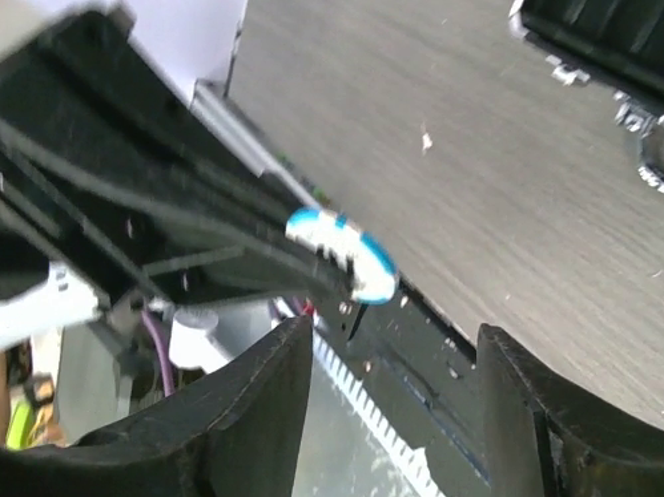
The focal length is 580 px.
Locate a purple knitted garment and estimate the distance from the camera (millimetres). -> Not in view
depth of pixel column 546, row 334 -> Approx. 340 millimetres
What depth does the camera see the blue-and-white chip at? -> Approx. 177 millimetres
